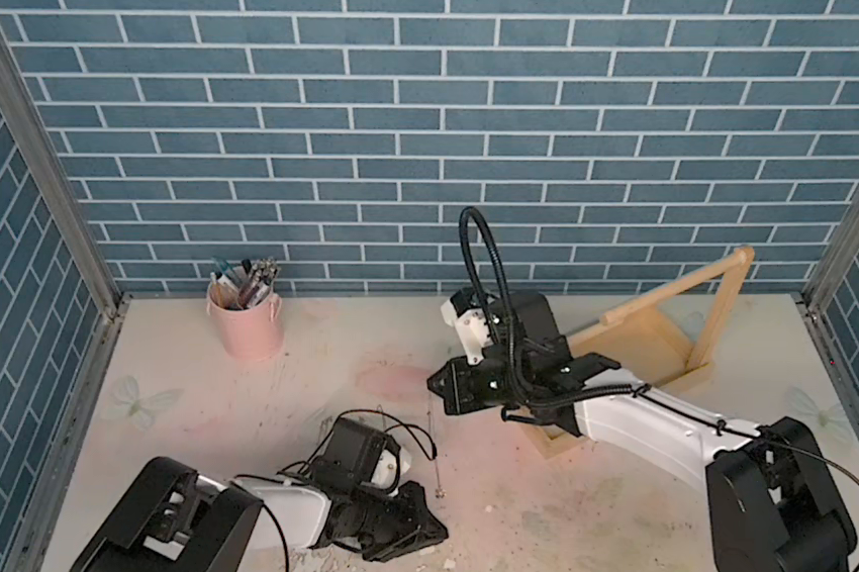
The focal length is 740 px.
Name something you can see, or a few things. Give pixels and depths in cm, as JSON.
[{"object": "pens in cup", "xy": [250, 282], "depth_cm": 102.0}]
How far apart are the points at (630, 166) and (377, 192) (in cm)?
37.2
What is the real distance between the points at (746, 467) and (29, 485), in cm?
94.9
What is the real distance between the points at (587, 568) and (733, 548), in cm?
39.0
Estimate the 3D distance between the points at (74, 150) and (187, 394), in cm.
38.1
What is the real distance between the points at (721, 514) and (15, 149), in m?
0.993
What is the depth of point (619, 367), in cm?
73.2
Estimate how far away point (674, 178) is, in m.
1.097
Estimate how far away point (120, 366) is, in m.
1.149
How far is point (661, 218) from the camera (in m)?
1.153
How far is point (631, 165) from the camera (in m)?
1.075
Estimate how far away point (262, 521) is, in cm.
55.5
